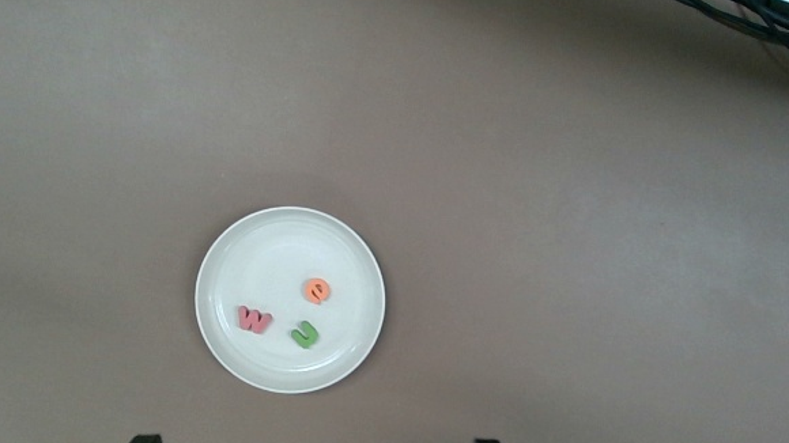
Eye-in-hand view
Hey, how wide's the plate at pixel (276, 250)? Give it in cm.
19.9
